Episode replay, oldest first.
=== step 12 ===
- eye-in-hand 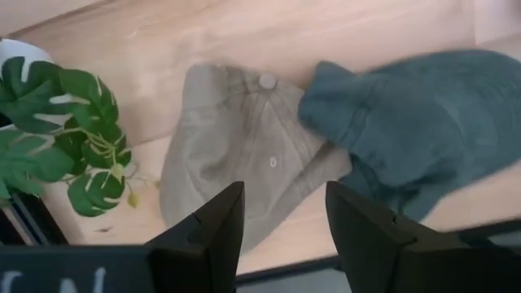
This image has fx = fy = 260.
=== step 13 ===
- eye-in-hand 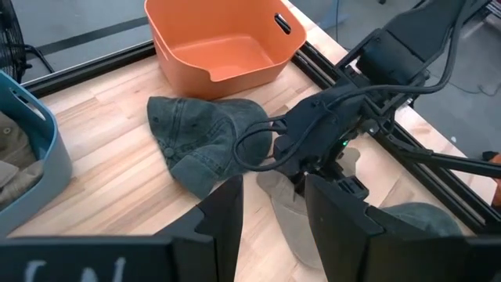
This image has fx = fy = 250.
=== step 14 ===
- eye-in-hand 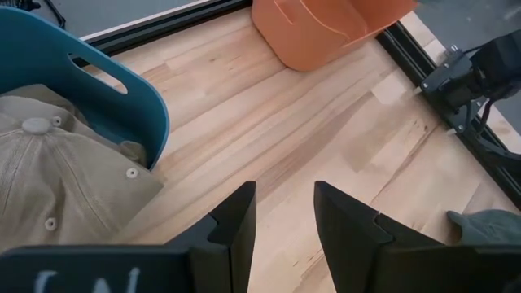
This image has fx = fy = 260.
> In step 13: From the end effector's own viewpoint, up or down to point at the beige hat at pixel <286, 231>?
Needs to go down.
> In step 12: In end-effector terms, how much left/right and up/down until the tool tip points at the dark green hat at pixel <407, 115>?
Move the gripper 109 millimetres right and 8 millimetres up.
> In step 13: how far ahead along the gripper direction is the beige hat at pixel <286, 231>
About 243 millimetres.
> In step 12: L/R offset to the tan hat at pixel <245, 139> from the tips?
Just about 27 millimetres left.
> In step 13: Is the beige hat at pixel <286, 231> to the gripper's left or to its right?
That's right.
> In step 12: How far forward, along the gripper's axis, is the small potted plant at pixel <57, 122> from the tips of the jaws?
It's 101 millimetres.
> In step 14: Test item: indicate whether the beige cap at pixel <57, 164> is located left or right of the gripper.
Pretty sure it's left.
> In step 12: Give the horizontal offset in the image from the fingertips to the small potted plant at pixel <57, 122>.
Should be 170 millimetres left.
